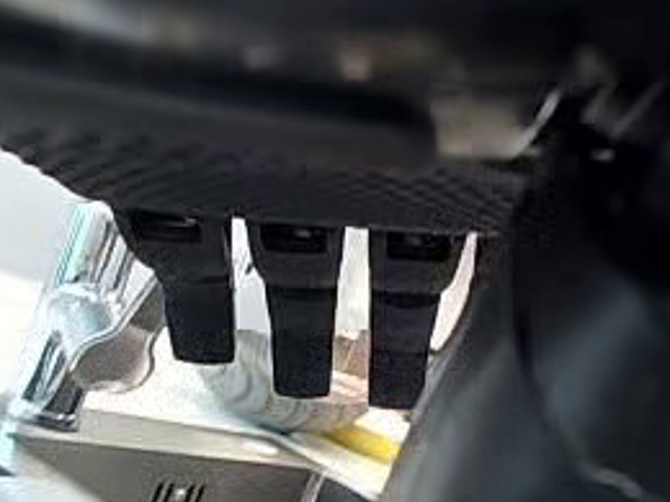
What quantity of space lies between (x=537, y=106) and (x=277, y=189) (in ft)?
0.11

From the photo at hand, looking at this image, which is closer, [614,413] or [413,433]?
[614,413]

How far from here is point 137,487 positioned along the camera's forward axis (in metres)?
0.54

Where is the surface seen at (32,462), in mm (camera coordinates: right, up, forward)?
(-174, -123, 462)

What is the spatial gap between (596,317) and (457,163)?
22 mm

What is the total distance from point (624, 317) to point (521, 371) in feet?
0.03

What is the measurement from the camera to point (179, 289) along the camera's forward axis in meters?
0.15

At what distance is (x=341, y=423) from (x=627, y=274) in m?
0.79

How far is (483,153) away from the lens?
6.7 cm

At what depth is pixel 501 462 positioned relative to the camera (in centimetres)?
6.0

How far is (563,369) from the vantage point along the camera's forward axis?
5.5 centimetres

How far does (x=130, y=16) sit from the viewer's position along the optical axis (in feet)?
0.19

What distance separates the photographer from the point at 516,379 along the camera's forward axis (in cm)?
5.9

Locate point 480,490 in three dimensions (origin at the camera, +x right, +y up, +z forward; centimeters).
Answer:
(1.2, -1.9, 6.1)

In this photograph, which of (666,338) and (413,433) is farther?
(413,433)

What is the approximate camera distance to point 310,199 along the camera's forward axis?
88mm

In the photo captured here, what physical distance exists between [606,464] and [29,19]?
0.05 m

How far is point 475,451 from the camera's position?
6.2 centimetres

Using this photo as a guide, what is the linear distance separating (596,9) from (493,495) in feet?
0.12

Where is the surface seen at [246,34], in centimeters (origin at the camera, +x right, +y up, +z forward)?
(-0.6, 1.4, 5.7)
